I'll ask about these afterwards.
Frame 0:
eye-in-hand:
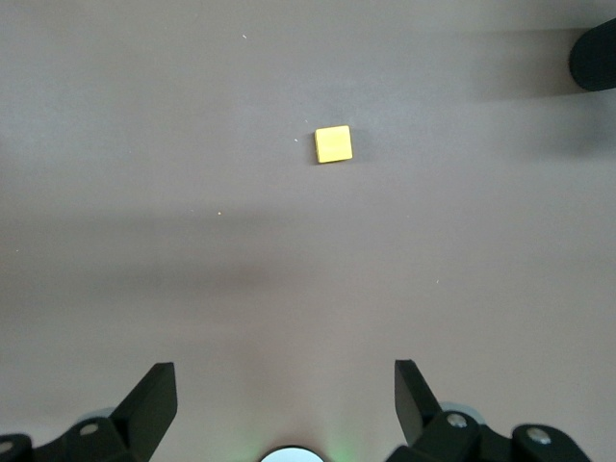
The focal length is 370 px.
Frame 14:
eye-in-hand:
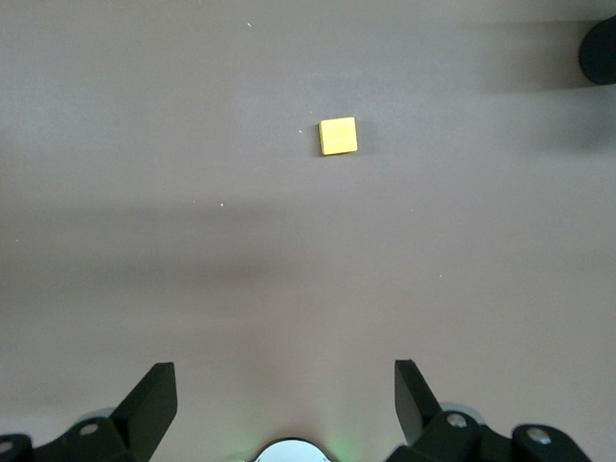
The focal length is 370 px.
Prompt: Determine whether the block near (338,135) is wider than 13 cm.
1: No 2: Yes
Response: 1

